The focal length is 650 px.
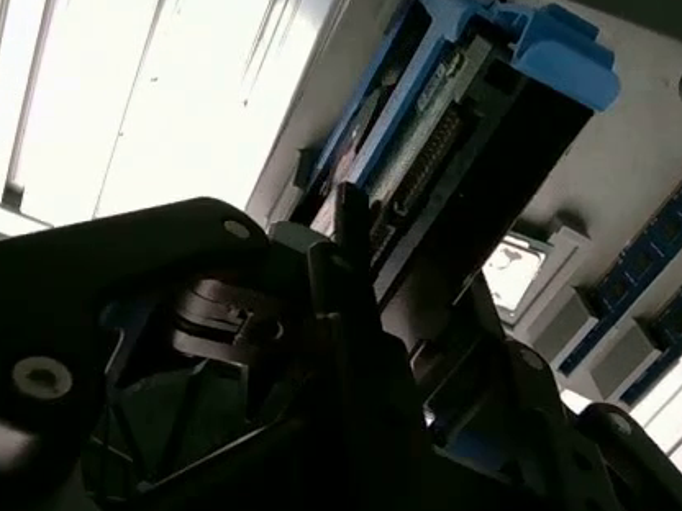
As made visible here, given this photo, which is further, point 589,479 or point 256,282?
point 256,282

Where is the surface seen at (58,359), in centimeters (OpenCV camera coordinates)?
(-3.1, 1.2, 7.1)

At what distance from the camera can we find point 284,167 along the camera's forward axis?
277mm

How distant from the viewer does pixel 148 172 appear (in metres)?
0.284

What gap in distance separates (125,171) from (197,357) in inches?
7.61

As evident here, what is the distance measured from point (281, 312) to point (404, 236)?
0.117 ft

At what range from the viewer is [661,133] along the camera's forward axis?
0.867 feet

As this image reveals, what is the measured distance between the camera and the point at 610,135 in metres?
0.265

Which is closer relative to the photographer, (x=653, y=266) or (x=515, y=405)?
(x=515, y=405)

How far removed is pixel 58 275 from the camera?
84mm

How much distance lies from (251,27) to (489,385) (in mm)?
186

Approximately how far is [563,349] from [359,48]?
15.5 centimetres

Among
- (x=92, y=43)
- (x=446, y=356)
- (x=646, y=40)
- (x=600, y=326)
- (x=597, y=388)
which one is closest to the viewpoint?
(x=446, y=356)

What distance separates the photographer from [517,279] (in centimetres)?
28.1

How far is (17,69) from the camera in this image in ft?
0.870

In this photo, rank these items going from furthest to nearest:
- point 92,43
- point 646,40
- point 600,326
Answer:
point 600,326
point 92,43
point 646,40

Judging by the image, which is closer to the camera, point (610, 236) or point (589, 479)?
point (589, 479)

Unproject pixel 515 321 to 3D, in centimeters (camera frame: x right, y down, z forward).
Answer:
(8.0, 3.1, 29.6)

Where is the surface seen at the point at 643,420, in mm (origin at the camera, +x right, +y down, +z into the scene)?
(162, 88, 341)

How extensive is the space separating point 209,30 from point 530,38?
17.3cm

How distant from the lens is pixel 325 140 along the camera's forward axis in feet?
0.887

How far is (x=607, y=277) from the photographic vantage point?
0.289m
